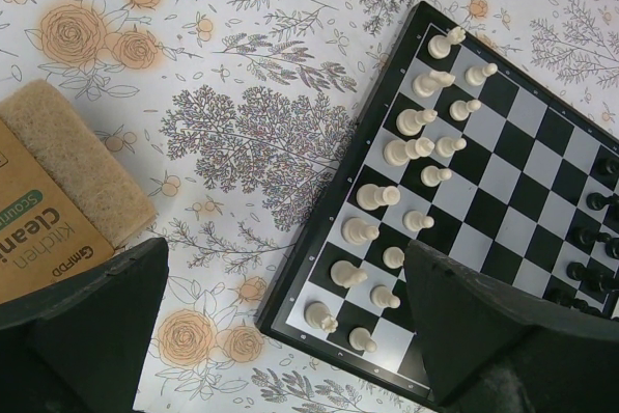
1. If I wanted my jaws lined up with the chessboard at (509, 210), how far would I slide sideways, in centimetres? Tell me briefly.
18.1 centimeters right.
2. Along the approach direction, how far is the chessboard at (509, 210) past the fingertips, in centimetres? Tell me briefly.
About 12.3 centimeters.
